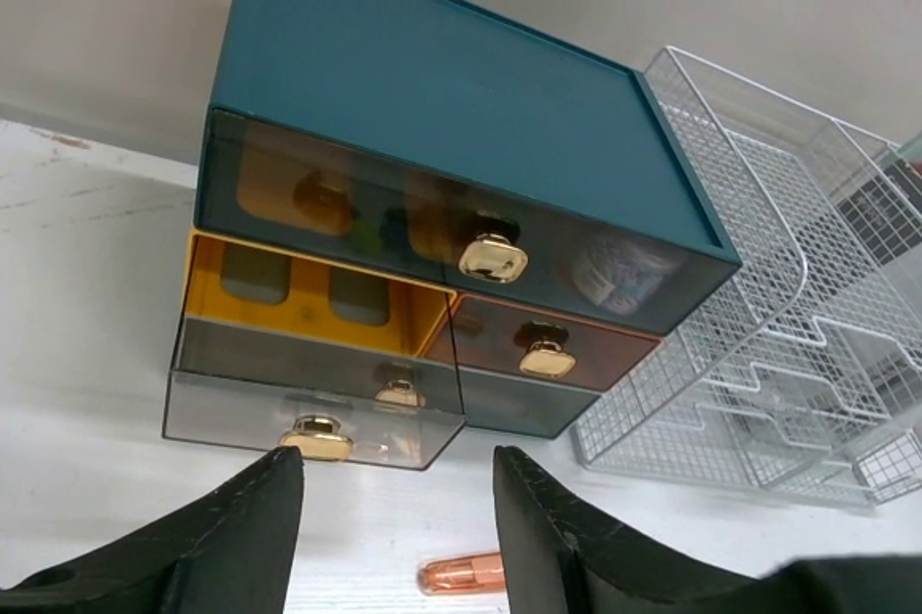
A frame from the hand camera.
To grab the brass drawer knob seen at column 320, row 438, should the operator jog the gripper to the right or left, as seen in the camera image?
Left.

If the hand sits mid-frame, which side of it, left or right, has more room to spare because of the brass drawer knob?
Right.

